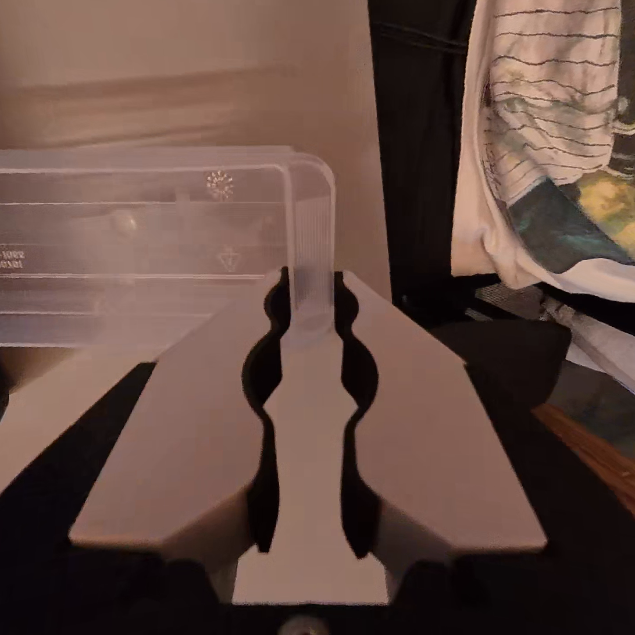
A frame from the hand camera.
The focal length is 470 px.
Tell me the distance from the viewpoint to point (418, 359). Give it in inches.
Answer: ~3.9 in
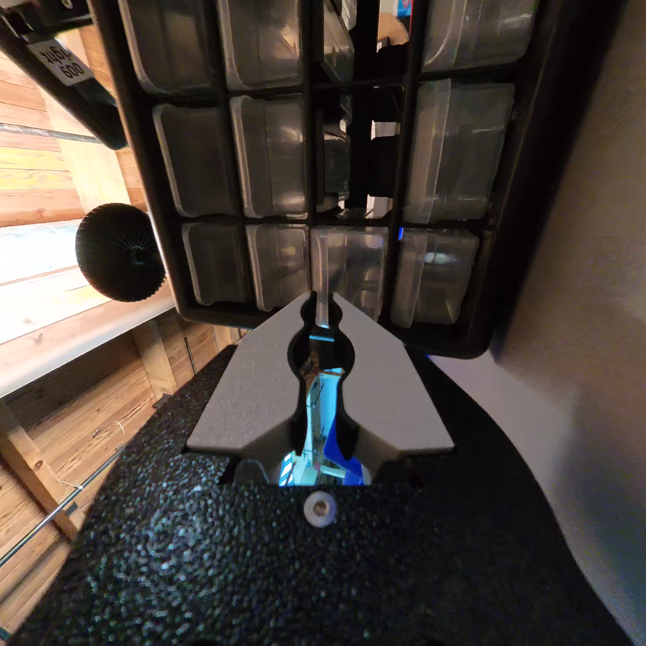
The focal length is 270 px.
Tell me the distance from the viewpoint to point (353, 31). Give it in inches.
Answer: ~8.1 in
